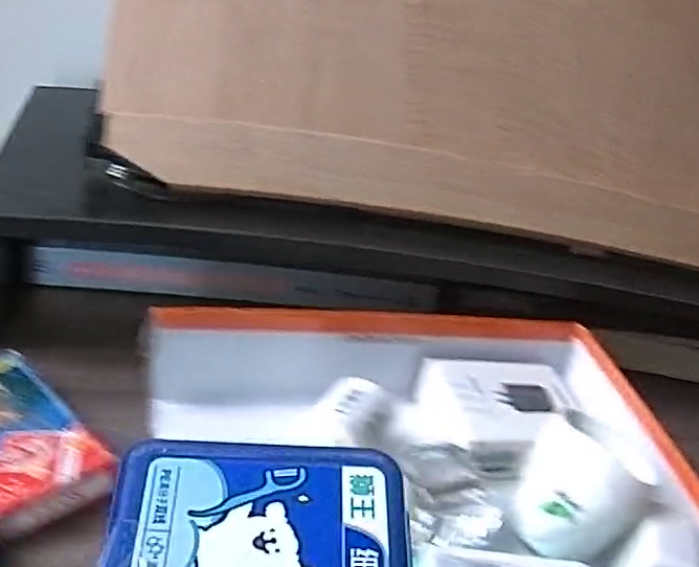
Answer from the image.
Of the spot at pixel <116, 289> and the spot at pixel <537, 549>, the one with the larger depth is the spot at pixel <116, 289>.
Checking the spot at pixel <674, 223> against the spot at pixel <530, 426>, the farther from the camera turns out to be the spot at pixel <674, 223>.
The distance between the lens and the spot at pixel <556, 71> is 43.7 centimetres.
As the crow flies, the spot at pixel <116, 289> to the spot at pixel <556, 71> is 28.1 centimetres.
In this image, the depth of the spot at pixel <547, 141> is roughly 43.3 centimetres.
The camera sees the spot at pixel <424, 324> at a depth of 38.2 centimetres.
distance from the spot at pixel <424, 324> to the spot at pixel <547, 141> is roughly 13.8 centimetres
